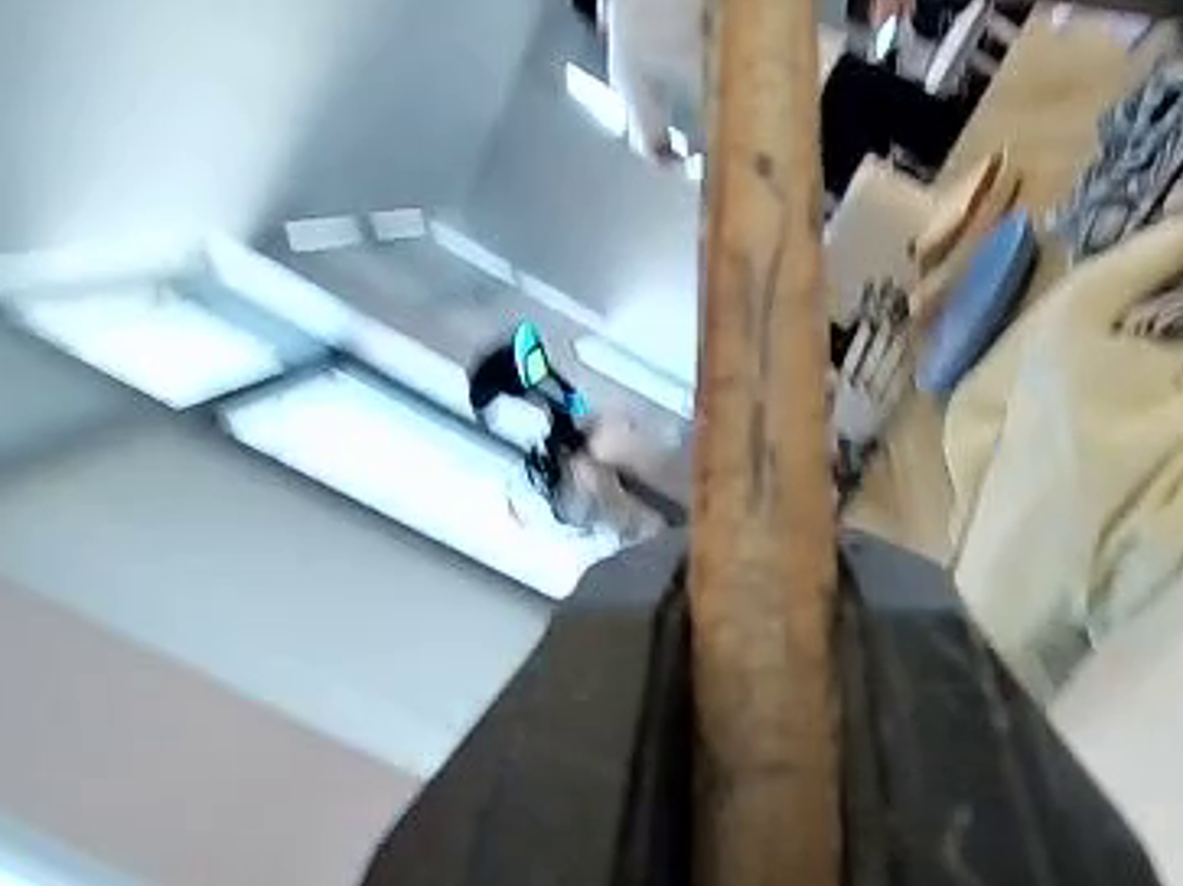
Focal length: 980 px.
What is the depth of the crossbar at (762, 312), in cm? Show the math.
Physical size ≈ 1.1 cm
Opposite edges: (703, 313), (824, 311)
Size in pixels = sqrt((824 - 703)^2 + (313 - 311)^2) = 121 px
Distance = focal length * physical size / size in pixels = 980 * 1.1 / 121 = 8.9 cm
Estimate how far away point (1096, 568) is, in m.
0.42
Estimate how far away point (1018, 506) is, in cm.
44.0
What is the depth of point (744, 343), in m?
0.09
